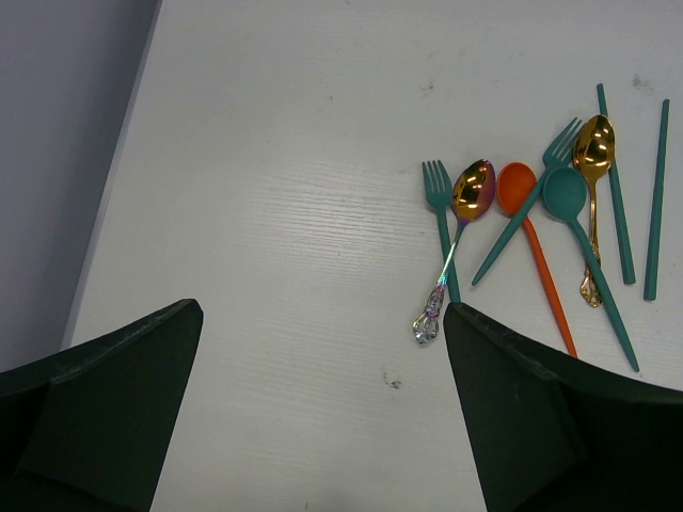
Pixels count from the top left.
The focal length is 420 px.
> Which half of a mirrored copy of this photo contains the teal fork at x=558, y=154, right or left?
Left.
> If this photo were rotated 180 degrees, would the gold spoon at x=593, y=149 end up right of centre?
No.
